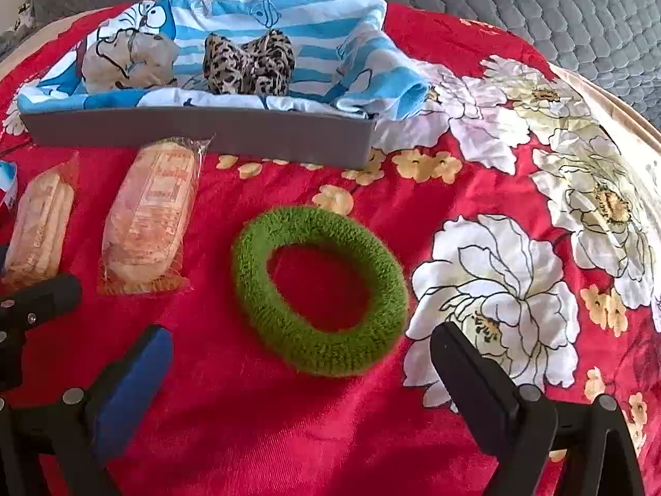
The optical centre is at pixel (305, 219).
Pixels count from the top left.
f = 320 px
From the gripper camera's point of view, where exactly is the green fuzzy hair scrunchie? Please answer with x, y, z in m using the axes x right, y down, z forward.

(0.006, 0.043, 0.108)

